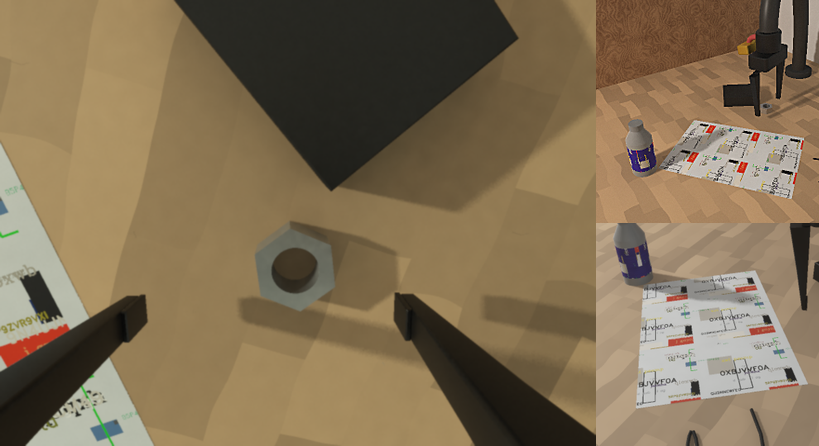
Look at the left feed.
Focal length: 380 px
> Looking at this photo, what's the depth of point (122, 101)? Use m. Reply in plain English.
Along the camera's viewing axis, point (122, 101) is 0.160 m out.
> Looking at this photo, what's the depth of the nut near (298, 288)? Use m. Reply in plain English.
Along the camera's viewing axis, the nut near (298, 288) is 0.168 m out.
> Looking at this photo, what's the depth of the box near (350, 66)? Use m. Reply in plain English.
Along the camera's viewing axis, the box near (350, 66) is 0.129 m out.
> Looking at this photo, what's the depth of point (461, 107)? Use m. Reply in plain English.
Along the camera's viewing axis, point (461, 107) is 0.164 m out.
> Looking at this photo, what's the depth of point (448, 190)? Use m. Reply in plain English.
Along the camera's viewing axis, point (448, 190) is 0.172 m out.
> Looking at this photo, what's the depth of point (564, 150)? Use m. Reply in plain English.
Along the camera's viewing axis, point (564, 150) is 0.169 m out.
